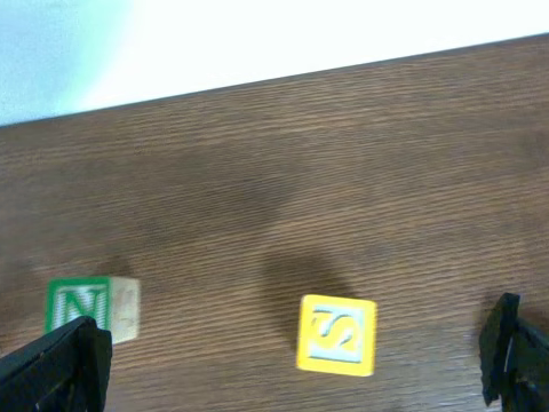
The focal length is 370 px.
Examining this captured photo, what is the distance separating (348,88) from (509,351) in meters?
0.168

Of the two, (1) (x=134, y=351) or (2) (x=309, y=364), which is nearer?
(2) (x=309, y=364)

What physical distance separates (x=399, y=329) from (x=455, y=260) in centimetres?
4.6

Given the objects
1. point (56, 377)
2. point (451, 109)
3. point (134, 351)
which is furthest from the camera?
point (451, 109)

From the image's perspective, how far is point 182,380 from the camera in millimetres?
185

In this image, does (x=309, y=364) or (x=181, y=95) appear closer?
(x=309, y=364)

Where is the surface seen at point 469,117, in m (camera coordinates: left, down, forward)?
(-0.110, -0.050, 0.208)

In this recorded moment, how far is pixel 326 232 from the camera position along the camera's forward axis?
0.649 ft

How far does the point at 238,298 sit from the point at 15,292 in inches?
4.79

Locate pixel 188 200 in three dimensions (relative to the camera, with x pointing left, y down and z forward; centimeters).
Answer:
(4.8, -0.3, 20.6)

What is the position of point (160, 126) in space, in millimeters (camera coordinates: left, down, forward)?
(66, -46, 217)

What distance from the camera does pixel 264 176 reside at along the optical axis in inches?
8.14

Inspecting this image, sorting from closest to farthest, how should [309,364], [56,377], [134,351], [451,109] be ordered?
[56,377], [309,364], [134,351], [451,109]

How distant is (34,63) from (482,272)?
0.283m

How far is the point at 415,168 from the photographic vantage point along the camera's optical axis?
0.203 m

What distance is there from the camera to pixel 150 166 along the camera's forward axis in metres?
0.212

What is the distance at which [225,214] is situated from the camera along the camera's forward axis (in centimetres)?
20.3

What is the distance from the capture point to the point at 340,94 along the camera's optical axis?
21.5 cm

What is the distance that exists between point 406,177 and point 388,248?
41 millimetres

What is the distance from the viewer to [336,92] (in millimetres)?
216

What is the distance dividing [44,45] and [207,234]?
15.8 centimetres

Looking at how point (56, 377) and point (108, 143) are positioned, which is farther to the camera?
point (108, 143)

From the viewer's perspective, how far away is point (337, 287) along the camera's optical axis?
0.627ft
